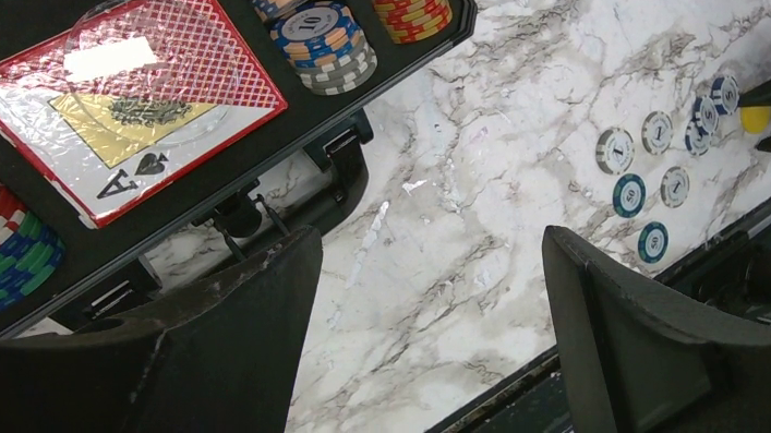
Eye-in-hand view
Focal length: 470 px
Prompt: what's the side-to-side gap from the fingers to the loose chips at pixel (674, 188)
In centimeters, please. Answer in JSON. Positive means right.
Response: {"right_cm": 21.9}

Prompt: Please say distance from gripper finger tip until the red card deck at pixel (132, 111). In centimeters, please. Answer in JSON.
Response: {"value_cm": 13.3}

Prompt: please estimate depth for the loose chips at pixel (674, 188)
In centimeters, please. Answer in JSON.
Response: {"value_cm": 45.4}

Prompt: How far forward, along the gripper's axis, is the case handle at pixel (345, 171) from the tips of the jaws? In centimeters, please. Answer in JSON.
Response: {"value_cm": 8.9}

